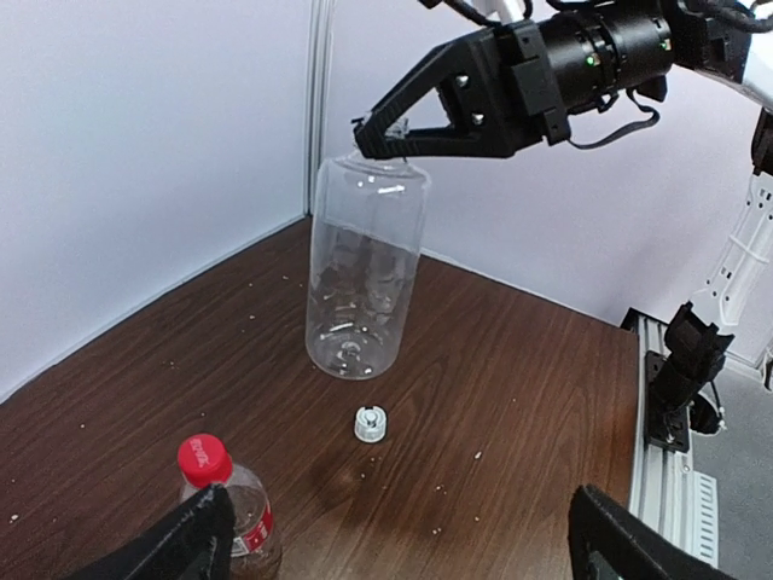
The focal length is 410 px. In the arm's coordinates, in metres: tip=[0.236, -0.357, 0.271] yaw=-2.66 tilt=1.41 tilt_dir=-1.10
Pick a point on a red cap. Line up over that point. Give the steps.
Red cap: pixel (205, 462)
Where the gripper would land: below the image
Offset right in the image ≈ -0.102 m
Offset up in the image ≈ 0.068 m
Image right, in the arm's axes = (cos(yaw), sin(yaw)) = (cos(-2.66), sin(-2.66)) = (-0.886, -0.463)
Image up, in the arm's axes = (-sin(yaw), cos(yaw)) = (0.463, -0.886)
Move = offset right * image right + offset up * image up = -0.102 * (-0.886, -0.463) + 0.068 * (0.463, -0.886) = (0.122, -0.013) m
Target = tip + move = (0.236, -0.357) + (0.122, -0.013) = (0.358, -0.370) m
Length of the move = sqrt(0.122^2 + (-0.013)^2) = 0.123 m
Lined up before the move (within 0.02 m)? 0.123 >= 0.02, so no
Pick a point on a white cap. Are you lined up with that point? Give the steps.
White cap: pixel (371, 417)
Where the gripper would land: below the image
Offset right in the image ≈ -0.010 m
Offset up in the image ≈ 0.227 m
Image right, in the arm's axes = (cos(yaw), sin(yaw)) = (cos(-2.66), sin(-2.66)) = (-0.886, -0.463)
Image up, in the arm's axes = (-sin(yaw), cos(yaw)) = (0.463, -0.886)
Move = offset right * image right + offset up * image up = -0.010 * (-0.886, -0.463) + 0.227 * (0.463, -0.886) = (0.114, -0.196) m
Target = tip + move = (0.236, -0.357) + (0.114, -0.196) = (0.350, -0.553) m
Length of the move = sqrt(0.114^2 + (-0.196)^2) = 0.227 m
Lined up (within 0.02 m)? 0.227 >= 0.02, so no
